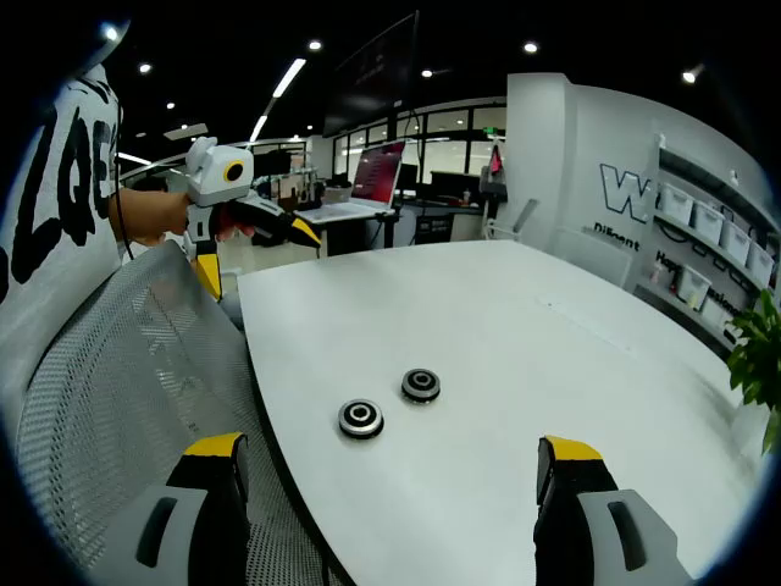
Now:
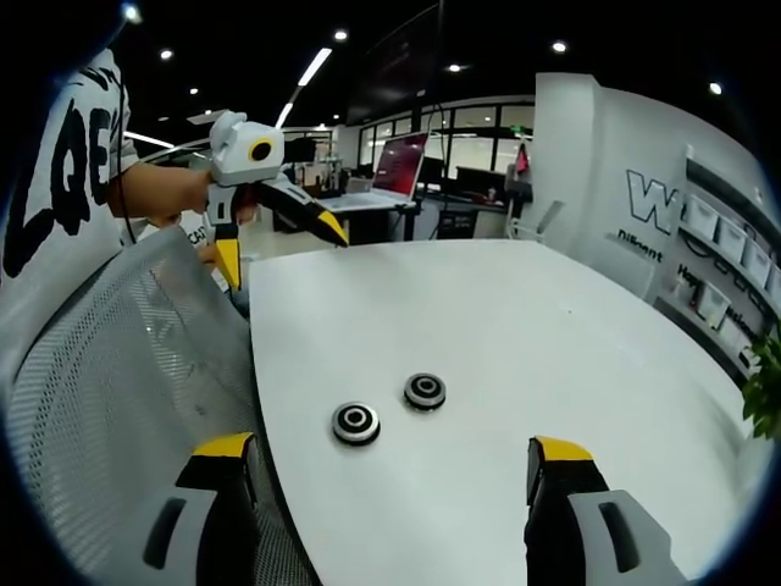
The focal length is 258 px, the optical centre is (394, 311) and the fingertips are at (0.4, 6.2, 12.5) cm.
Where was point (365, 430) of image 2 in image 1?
[370, 424]
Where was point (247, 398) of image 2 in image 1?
[242, 407]
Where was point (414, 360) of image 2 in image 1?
[407, 358]
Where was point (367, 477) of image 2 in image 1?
[375, 470]
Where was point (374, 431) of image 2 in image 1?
[378, 425]
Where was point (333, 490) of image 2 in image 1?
[346, 482]
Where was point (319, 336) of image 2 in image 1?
[314, 341]
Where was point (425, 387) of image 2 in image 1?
[421, 381]
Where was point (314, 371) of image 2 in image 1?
[314, 374]
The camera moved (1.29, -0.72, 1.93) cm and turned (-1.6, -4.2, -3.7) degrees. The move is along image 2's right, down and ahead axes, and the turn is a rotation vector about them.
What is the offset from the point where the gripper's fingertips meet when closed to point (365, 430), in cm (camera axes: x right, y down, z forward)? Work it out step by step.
Same point in image 1: (370, 424)
Lens distortion: small
With the camera's turn undone = (370, 424) rotated by (1.6, 4.2, 3.7) degrees = (382, 414)
Parallax in x = 382 - 365 = 17 px
Pixels from centre = 382 - 394 = -12 px
Depth = (focal length * move right - pixels from centre * move ahead) / parallax = (258 * 1.29 - (-12) * 1.93) / 17 = (332.82 - (-23.16)) / 17 = 355.98 / 17 = 20.9 cm
Right of the camera ≈ -2.5 cm
Down from the camera ≈ 10.5 cm
Offset = (right, down, depth) - fingertips = (-2.5, 10.5, 20.9) - (0.4, 6.2, 12.5) = (-2.9, 4.3, 8.4) cm
Between the fingers? no
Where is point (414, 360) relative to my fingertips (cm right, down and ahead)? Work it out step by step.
Same point in image 1: (407, 358)
Lens distortion: small
With the camera's turn undone = (407, 358) rotated by (1.6, 4.2, 3.7) degrees = (423, 352)
Parallax in x = 423 - 414 = 9 px, too small to triangulate
Depth by eye ≈ 31.7 cm
Right of the camera = (x - centre x) * depth / focal length = (414 - 394) * 31.7 / 258 = 2.5 cm
Down from the camera = (y - centre y) * depth / focal length = (360 - 311) * 31.7 / 258 = 6.0 cm
Offset = (right, down, depth) - fingertips = (2.5, 6.0, 31.7) - (0.4, 6.2, 12.5) = (2.1, -0.2, 19.2) cm
Between the fingers? no
